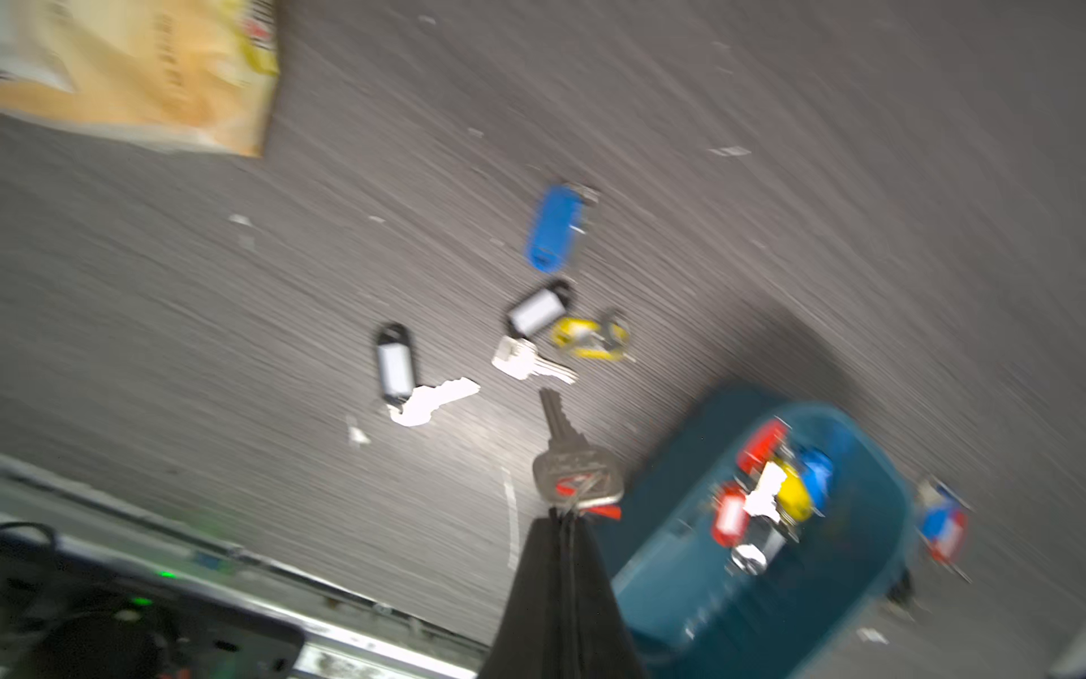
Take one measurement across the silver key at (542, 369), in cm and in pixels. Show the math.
Physical span ≈ 5.5 cm
Edges: (497, 347), (571, 383)
Span in the image = √((571 - 497)² + (383 - 347)²) = 82 px
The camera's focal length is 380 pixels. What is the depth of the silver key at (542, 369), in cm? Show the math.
Depth = focal length · physical span / span in the image = 380 · 5.5 / 82 = 25.5 cm
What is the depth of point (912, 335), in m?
0.296
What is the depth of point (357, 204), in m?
0.214
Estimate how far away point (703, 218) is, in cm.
24.9
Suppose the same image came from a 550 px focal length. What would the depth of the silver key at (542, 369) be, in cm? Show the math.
Depth = focal length · physical span / span in the image = 550 · 5.5 / 82 = 36.9 cm
